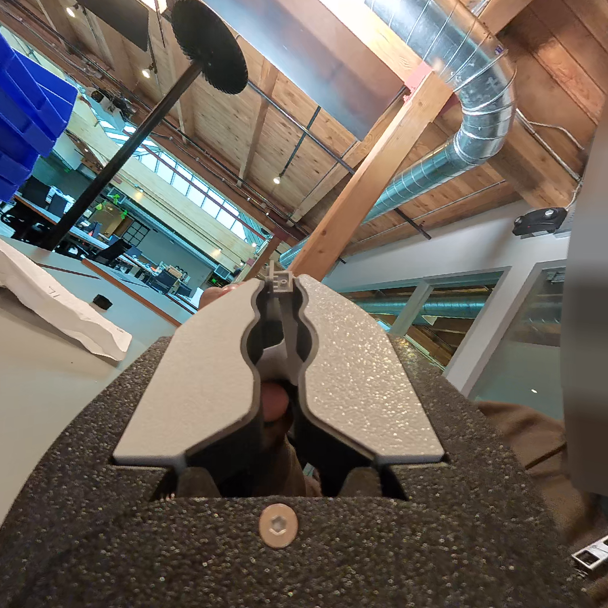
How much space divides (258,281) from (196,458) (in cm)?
7.0

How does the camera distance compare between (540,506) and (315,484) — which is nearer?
(540,506)

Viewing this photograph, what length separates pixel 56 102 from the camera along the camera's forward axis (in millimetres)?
415

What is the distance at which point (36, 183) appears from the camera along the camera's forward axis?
3834 millimetres

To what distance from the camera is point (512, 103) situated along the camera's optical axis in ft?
5.88

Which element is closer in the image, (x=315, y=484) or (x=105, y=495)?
(x=105, y=495)

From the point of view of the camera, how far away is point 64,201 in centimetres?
428.7

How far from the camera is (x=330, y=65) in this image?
2.08 metres

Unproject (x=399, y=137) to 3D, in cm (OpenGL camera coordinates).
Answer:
(55.8, 98.2, -197.4)

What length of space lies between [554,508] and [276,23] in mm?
2572

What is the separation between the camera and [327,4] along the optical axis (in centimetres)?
201.4

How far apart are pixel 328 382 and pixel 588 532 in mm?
252

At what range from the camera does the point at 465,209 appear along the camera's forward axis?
3505mm

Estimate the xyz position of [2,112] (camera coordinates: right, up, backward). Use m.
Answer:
(-0.315, 0.199, -0.317)

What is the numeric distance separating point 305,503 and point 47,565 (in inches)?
1.57

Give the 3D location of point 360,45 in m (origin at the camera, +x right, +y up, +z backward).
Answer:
(0.357, 1.668, -2.135)

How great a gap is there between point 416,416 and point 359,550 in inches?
1.25

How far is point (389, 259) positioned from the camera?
4.47m

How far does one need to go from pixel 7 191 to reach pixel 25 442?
1.254ft

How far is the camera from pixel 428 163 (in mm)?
2427
